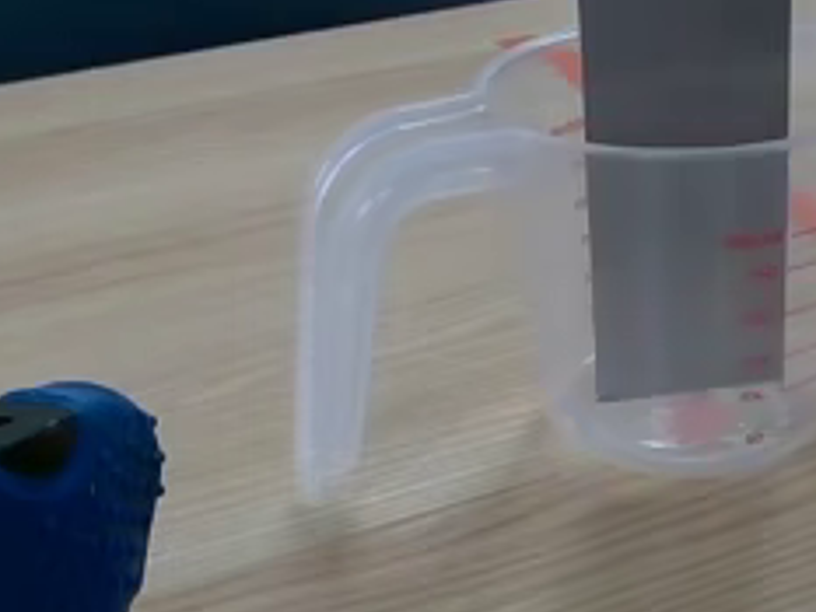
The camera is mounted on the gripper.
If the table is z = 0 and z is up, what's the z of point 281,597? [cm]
0.0 centimeters
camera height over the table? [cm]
17.9 centimeters
